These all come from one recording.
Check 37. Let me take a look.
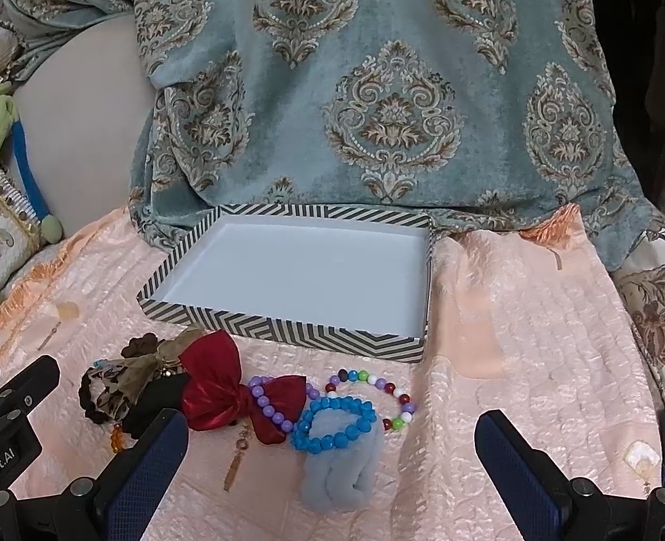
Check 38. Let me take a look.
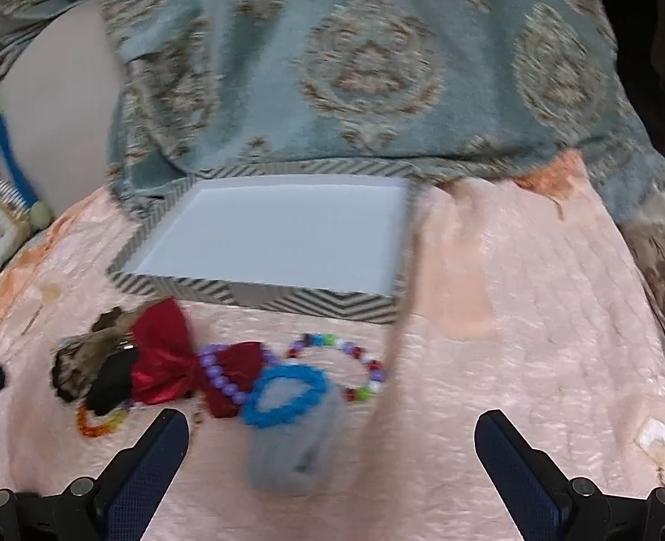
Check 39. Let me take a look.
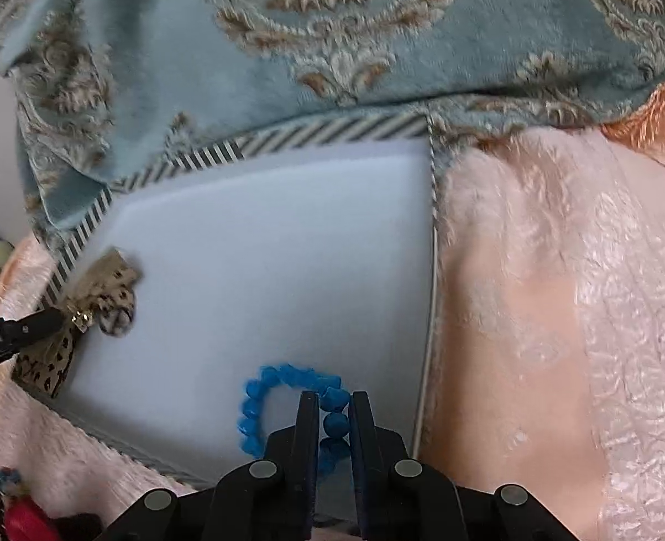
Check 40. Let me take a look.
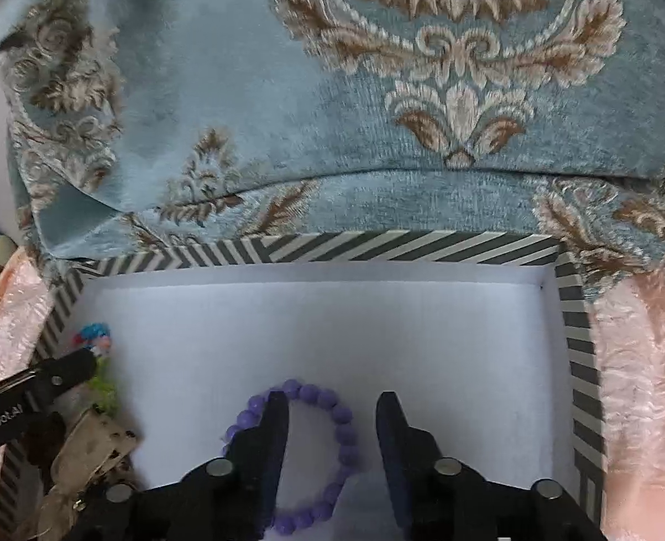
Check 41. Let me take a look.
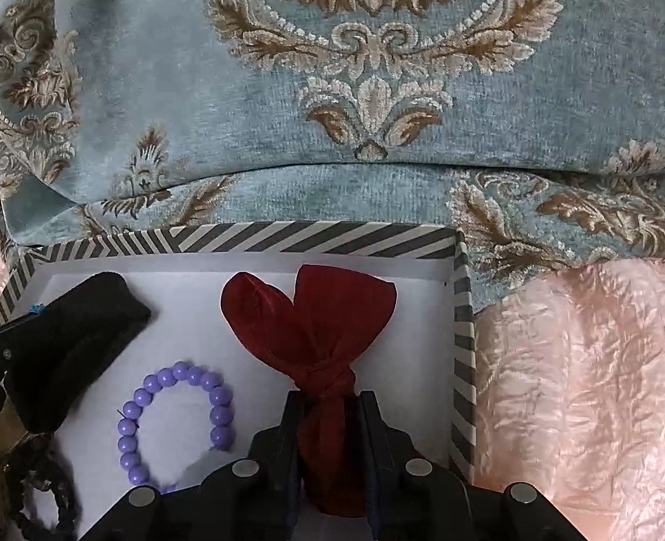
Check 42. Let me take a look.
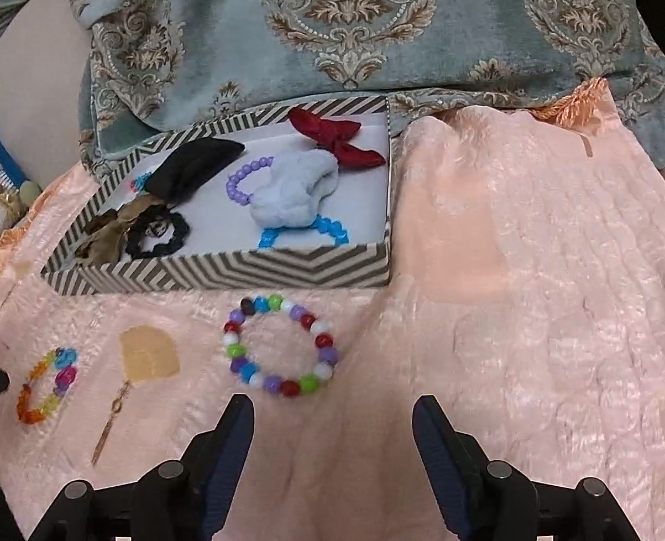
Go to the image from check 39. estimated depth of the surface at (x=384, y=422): 0.133 m.
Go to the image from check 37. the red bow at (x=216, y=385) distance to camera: 0.248 m.
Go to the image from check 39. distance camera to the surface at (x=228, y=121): 0.281 m.
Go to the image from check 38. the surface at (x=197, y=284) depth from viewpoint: 0.303 m.
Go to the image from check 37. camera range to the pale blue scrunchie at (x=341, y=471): 0.187 m.
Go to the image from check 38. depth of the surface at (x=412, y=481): 0.171 m.
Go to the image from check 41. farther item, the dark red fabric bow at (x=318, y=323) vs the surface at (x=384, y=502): The dark red fabric bow at (x=318, y=323).
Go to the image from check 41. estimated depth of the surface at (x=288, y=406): 0.098 m.
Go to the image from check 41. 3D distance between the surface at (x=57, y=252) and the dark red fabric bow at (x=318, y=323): 0.229 m.
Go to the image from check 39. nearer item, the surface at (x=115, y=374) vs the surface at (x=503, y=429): The surface at (x=503, y=429).
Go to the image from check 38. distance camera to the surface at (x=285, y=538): 0.155 m.
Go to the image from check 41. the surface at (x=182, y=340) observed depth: 0.162 m.
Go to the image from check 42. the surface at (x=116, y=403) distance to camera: 0.175 m.
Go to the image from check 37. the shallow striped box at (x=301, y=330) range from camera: 0.316 m.
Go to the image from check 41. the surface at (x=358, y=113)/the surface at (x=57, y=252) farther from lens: The surface at (x=57, y=252).
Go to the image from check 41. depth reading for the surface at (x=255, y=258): 0.173 m.
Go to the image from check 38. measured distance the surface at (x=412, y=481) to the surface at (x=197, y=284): 0.248 m.
